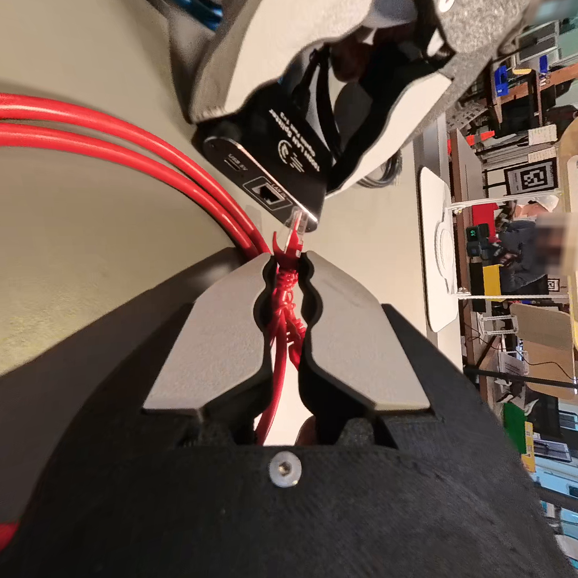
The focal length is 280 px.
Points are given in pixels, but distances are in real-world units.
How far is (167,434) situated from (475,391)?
0.071m

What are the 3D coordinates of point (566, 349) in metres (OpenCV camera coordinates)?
(1.411, 0.302, 1.436)

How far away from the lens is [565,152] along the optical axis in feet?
1.164

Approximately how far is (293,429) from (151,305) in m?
0.113

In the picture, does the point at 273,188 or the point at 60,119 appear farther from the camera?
the point at 273,188

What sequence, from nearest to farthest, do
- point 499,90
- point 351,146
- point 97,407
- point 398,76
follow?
point 97,407 → point 398,76 → point 351,146 → point 499,90

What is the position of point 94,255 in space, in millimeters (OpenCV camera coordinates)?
(-68, -12, 98)

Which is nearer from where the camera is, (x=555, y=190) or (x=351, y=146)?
(x=351, y=146)

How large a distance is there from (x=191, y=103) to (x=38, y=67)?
50 millimetres

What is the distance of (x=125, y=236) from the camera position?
0.346 feet

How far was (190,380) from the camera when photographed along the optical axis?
7.1 cm

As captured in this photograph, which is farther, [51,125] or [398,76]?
[398,76]

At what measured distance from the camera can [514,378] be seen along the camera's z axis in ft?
4.304

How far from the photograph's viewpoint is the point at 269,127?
0.133 m

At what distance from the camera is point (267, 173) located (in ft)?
0.430

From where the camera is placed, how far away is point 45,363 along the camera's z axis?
8.9cm

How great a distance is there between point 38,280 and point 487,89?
4.528 meters

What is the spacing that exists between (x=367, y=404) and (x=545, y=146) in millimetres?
5964

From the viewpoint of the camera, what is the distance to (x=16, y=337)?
0.084m

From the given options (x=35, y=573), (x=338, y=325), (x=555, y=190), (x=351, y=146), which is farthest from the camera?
(x=555, y=190)

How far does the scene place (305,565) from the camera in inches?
1.65

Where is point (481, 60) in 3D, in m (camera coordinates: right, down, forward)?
(0.095, -0.113, 0.133)

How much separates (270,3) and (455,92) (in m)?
0.110
